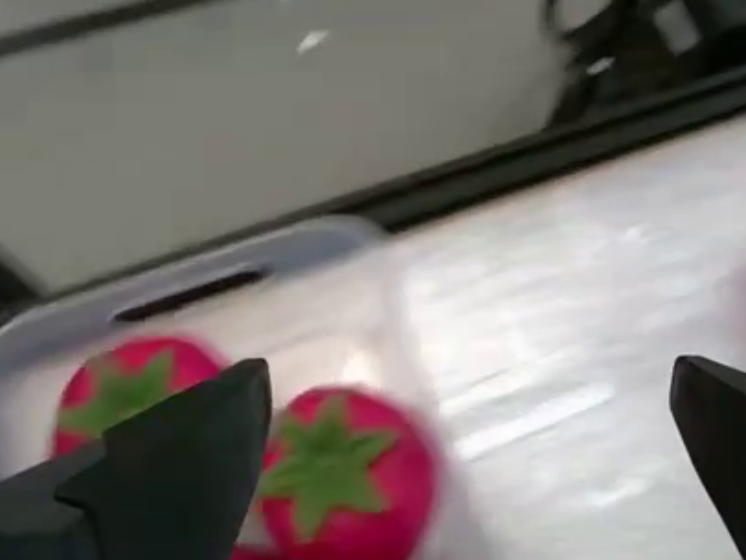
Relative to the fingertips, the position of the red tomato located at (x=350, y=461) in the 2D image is lower.
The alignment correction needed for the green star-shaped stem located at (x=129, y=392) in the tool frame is 0.10 meters left and 0.04 meters down.
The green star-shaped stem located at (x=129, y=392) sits 0.13 meters from the gripper's fingertips.
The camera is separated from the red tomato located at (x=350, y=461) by 0.19 meters.
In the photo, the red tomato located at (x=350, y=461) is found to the left of the gripper.
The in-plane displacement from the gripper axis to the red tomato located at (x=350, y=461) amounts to 0.03 meters left and 0.06 meters down.
